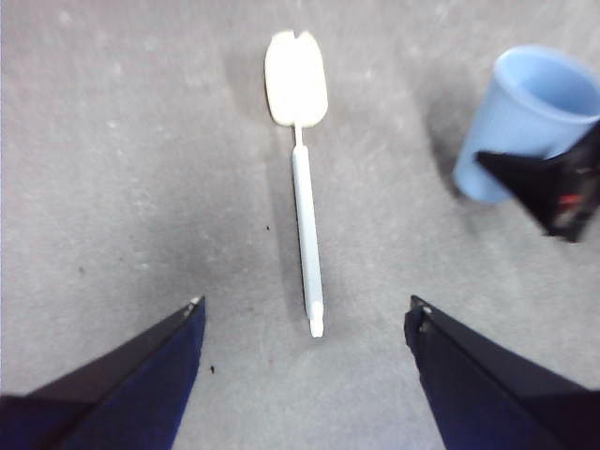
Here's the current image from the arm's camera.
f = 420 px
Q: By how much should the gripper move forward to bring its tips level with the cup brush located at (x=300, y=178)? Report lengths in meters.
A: 0.245
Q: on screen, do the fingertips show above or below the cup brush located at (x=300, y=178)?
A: below
